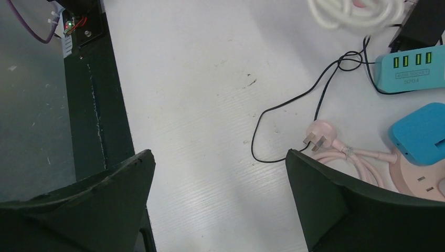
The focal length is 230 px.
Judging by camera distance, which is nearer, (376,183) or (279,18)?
(376,183)

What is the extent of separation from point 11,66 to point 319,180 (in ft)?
2.440

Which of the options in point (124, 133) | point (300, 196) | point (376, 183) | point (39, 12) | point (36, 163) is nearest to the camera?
point (300, 196)

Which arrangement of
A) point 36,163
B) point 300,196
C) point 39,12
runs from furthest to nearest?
1. point 39,12
2. point 36,163
3. point 300,196

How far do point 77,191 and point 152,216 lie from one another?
1.009 feet

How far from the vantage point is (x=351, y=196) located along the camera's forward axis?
0.075 m

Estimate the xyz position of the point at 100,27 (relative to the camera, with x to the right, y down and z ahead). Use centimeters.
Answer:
(-26.8, -22.0, 49.2)

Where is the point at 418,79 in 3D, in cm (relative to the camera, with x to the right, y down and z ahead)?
(23.6, -5.9, 27.0)

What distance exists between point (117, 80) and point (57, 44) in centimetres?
22.2

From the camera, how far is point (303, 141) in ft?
0.983

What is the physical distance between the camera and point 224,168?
0.345 m

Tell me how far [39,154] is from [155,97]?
275 mm

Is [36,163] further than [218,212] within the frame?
Yes

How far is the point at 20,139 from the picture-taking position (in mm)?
481

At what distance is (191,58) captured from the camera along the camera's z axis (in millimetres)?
411

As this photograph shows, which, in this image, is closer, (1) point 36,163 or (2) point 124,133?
(2) point 124,133

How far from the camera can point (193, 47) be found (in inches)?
16.38

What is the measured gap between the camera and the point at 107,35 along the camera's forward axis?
48.8 cm

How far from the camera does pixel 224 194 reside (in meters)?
0.336

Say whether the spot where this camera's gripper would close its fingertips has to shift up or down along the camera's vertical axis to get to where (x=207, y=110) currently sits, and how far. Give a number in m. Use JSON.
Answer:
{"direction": "up", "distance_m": 0.046}

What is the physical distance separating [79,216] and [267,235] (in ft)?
0.931

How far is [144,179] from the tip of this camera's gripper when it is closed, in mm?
49

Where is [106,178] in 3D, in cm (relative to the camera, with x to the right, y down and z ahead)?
(-4.9, 2.1, 9.5)

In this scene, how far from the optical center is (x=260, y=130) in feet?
1.133

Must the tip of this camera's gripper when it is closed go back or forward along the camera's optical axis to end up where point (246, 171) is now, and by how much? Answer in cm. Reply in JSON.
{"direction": "forward", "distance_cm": 18.6}

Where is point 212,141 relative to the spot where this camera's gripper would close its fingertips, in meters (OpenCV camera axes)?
(-0.016, 0.004, 0.212)

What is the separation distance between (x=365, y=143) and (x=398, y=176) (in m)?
0.053
